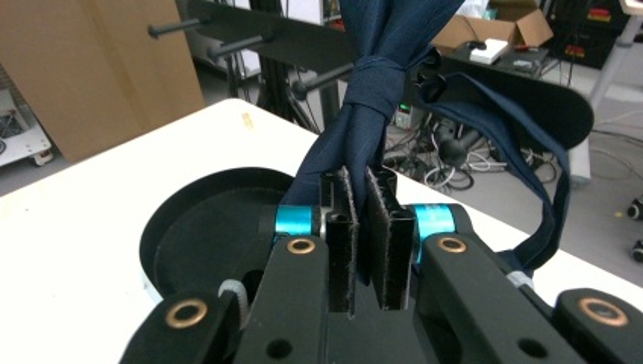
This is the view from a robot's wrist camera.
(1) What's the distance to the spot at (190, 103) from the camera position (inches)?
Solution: The depth is 72.3 in.
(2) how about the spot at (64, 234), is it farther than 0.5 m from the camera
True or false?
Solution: False
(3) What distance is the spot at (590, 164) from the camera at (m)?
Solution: Looks like 1.410 m.
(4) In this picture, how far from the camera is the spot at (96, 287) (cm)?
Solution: Looks like 27.5 cm.
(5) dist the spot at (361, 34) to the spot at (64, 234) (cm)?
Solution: ~36.2 cm
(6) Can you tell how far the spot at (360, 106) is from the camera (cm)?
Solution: Somewhere near 9.7 cm.
